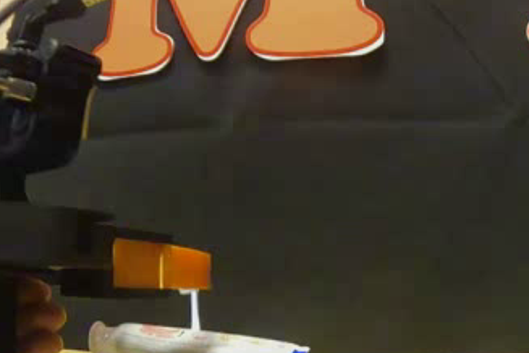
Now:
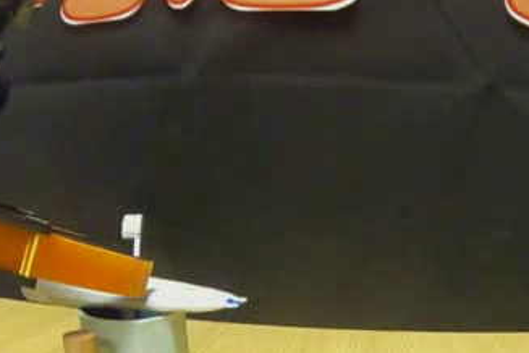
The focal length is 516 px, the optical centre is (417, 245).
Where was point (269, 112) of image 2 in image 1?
[308, 158]
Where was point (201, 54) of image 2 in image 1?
[236, 105]
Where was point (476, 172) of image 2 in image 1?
[513, 203]
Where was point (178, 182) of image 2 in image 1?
[226, 235]
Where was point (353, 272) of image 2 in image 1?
[402, 306]
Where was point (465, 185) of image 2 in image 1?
[503, 216]
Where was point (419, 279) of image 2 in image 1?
[466, 308]
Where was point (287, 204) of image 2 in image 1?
[333, 245]
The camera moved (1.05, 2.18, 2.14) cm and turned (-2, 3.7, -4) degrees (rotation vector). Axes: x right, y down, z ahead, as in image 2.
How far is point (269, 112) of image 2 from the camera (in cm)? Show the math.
Match in image 1: (308, 158)
Lens distortion: too large to triangulate
Estimated depth: about 49.5 cm
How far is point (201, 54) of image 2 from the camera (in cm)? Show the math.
Match in image 1: (236, 105)
Lens distortion: too large to triangulate
Estimated depth: about 46.9 cm
